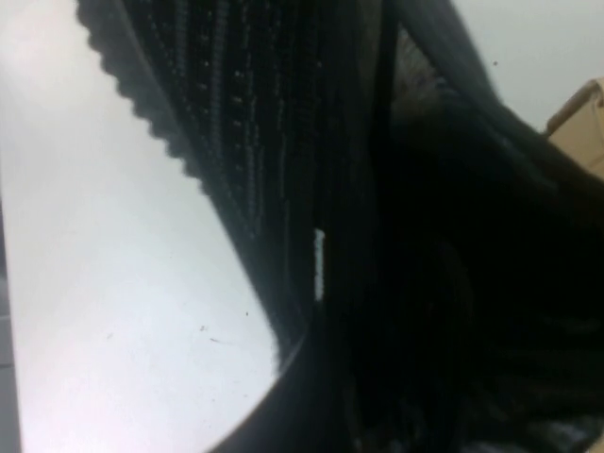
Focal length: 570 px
Q: Looking at this photo, what's the depth of the point at column 70, row 85, in inches? Return JSON.
A: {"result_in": 17.1}
Q: How much distance separates the camera from the point at column 197, row 313, in inches? Return JSON.
A: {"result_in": 15.4}
Q: Compare the point at column 61, row 37 with the point at column 50, row 393: which one is closer to the camera? Return JSON.
A: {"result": "point at column 50, row 393"}
Q: quick q: the point at column 53, row 219 under 10 in from the cam? Return JSON.
A: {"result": false}
Q: Is the point at column 198, row 204 less than 9.2 in away from where the picture was taken? Return JSON.
A: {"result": false}
Q: Find the distance between the point at column 19, row 237 and the camera. In inches, please. Return JSON.
A: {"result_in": 16.0}
Q: What's the distance between the point at column 198, row 204 and the point at column 50, row 393, in inches? Return JSON.
A: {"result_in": 6.3}
